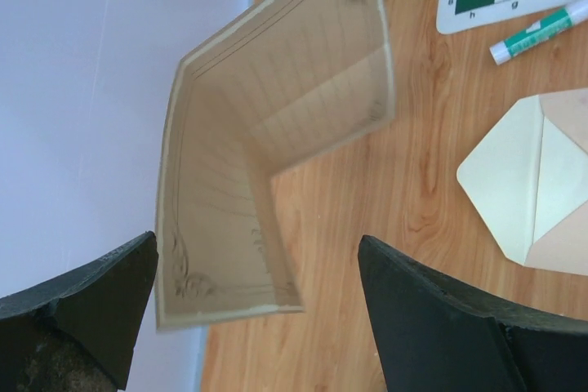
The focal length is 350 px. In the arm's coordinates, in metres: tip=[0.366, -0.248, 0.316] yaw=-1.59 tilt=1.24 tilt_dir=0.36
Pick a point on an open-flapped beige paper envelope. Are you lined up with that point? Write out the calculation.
Open-flapped beige paper envelope: at (530, 171)
Spot straight below the gripper: (474, 258)
Gap right in the image ≈ 0.055 m
Gap up in the image ≈ 0.080 m
Image right, in the arm's axes = (cos(yaw), sin(yaw)) = (cos(-1.59), sin(-1.59)) = (-0.019, -1.000)
Image up, in the arm's axes = (-sin(yaw), cos(yaw)) = (1.000, -0.019)
Move = gap right × image right + gap up × image up = 0.055 × (-0.019, -1.000) + 0.080 × (1.000, -0.019) = (0.079, -0.057) m
Goal = tip + move = (0.366, -0.248) + (0.079, -0.057) = (0.445, -0.305) m
Distance to move = √(0.079² + (-0.057)²) = 0.097 m
Lined up (within 0.02 m)? 0.097 ≥ 0.02, so no
